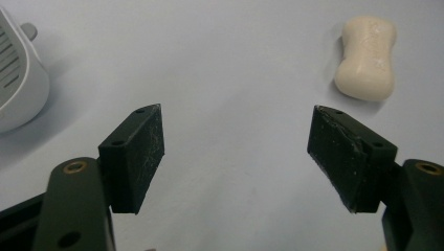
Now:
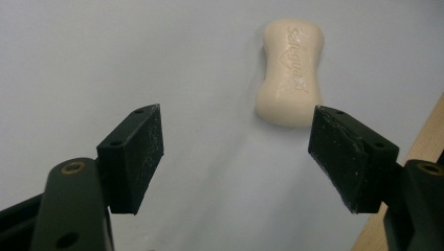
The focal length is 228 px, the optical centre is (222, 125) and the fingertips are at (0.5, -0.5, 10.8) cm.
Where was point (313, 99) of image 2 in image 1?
[389, 76]
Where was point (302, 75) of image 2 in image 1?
[380, 57]
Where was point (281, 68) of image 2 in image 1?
[362, 50]
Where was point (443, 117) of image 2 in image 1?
out of view
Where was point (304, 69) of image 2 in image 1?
[381, 53]
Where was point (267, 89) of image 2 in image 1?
[348, 65]
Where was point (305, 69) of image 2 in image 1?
[382, 53]
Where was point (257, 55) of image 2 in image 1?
[333, 44]
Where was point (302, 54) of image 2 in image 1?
[380, 42]
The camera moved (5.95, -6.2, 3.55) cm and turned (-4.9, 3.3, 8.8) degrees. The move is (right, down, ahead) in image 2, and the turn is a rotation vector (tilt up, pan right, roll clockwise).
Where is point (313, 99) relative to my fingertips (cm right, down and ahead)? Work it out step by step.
Same point in image 1: (389, 76)
Lens distortion: small
Corrected for the turn = (389, 76) rotated by (4.9, -3.3, -8.8) degrees = (363, 34)
Disparity in y = 34 - 99 = -65 px
Pixels from centre = 34 - 125 = -91 px
Depth = (focal length · move down - pixels from centre · move ahead) / disparity = (228 · (-6.2) - (-91) · 3.55) / (-65) = (-1413.6 - (-323.05)) / (-65) = -1090.55 / (-65) = 16.8 cm
Right of the camera = (x - centre x) · depth / focal length = (313 - 222) · 16.8 / 228 = 6.7 cm
Down from the camera = (y - centre y) · depth / focal length = (99 - 125) · 16.8 / 228 = -1.9 cm
From the fingertips = (right, down, depth) - fingertips = (6.7, -1.9, 16.8) - (0.5, -0.5, 10.8) = (6.2, -1.4, 6.0) cm
Is that point where the fingertips would close? no
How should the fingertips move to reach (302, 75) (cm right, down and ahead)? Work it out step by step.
Same point in image 1: (380, 57)
Lens distortion: small
Corrected for the turn = (380, 57) rotated by (4.9, -3.3, -8.8) degrees = (353, 15)
Disparity in y = 15 - 75 = -60 px
Pixels from centre = 15 - 125 = -110 px
Depth = (focal length · move down - pixels from centre · move ahead) / disparity = (228 · (-6.2) - (-110) · 3.55) / (-60) = (-1413.6 - (-390.5)) / (-60) = -1023.1 / (-60) = 17.1 cm
Right of the camera = (x - centre x) · depth / focal length = (302 - 222) · 17.1 / 228 = 6.0 cm
Down from the camera = (y - centre y) · depth / focal length = (75 - 125) · 17.1 / 228 = -3.8 cm
From the fingertips = (right, down, depth) - fingertips = (6.0, -3.8, 17.1) - (0.5, -0.5, 10.8) = (5.5, -3.3, 6.3) cm
Is that point where the fingertips would close? no
